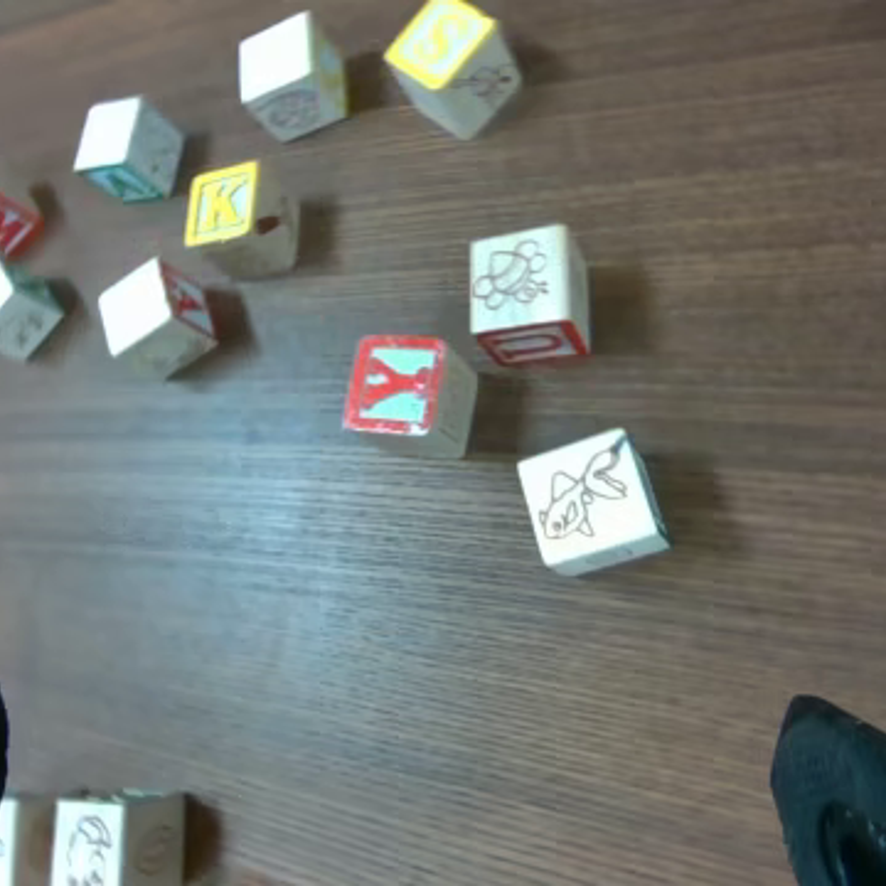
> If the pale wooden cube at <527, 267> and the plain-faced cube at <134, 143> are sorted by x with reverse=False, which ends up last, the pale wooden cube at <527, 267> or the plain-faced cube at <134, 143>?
The pale wooden cube
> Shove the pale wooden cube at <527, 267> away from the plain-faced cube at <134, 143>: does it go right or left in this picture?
Right
